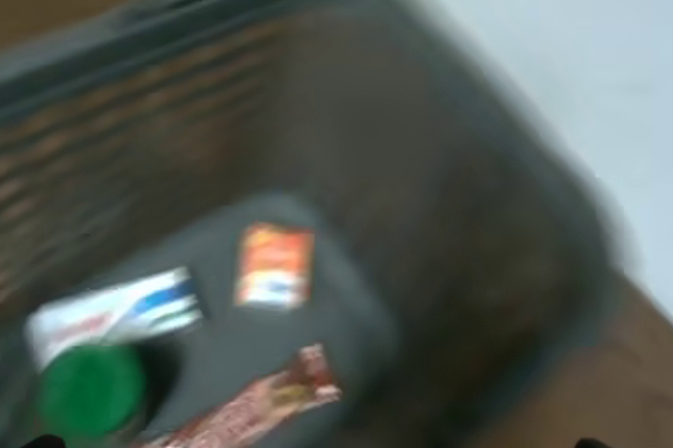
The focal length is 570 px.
| the green-capped bottle at (92,390) width | 0.068 m |
| the long foil-wrapped snack bar at (231,422) depth value | 0.477 m |
